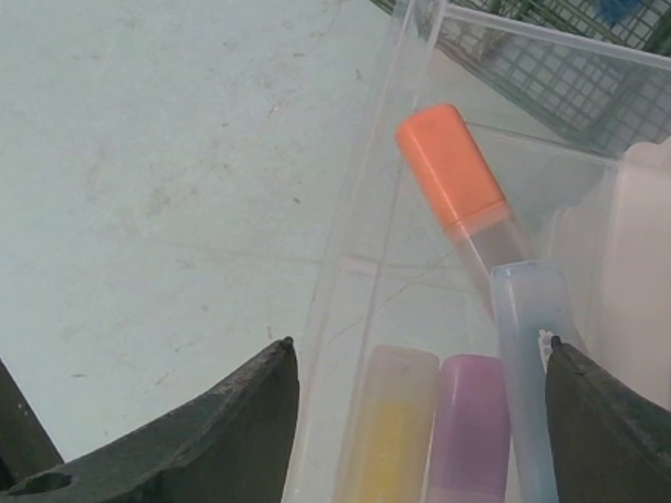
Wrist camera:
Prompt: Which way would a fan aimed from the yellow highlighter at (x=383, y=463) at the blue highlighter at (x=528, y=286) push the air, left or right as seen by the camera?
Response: right

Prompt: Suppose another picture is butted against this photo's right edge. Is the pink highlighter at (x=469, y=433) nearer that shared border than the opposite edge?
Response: yes

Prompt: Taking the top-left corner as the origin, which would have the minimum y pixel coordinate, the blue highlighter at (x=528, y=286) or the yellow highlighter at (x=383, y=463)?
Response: the blue highlighter

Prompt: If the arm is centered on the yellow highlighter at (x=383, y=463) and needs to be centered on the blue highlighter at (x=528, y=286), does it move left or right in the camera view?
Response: right

